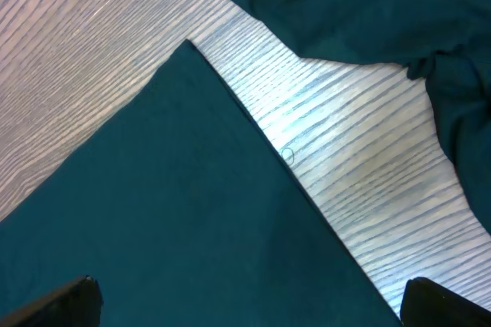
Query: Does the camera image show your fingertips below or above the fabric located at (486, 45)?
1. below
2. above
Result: 1. below
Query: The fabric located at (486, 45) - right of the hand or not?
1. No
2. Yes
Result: 2. Yes
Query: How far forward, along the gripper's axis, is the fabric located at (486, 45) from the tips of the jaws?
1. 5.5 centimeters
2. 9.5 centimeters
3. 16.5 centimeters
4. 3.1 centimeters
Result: 3. 16.5 centimeters
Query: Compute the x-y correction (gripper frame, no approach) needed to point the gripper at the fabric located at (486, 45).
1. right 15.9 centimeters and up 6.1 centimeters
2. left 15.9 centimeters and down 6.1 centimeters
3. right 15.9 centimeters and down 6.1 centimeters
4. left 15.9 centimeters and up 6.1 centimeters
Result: 1. right 15.9 centimeters and up 6.1 centimeters
